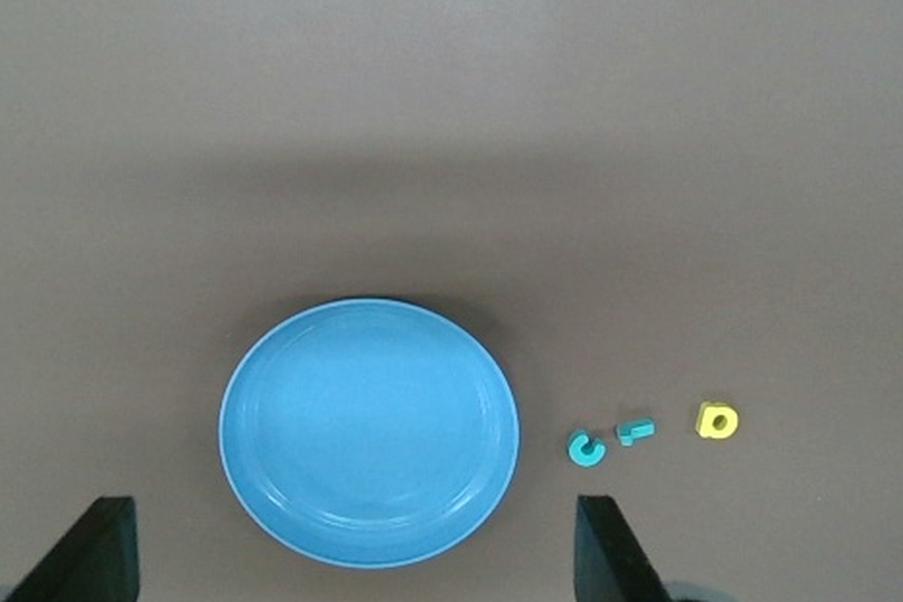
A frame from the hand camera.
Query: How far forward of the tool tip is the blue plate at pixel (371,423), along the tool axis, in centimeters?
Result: 34cm
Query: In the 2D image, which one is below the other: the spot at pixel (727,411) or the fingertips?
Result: the fingertips
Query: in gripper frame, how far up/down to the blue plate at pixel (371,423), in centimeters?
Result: down: 10cm
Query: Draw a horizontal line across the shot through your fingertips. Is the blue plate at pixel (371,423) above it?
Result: yes
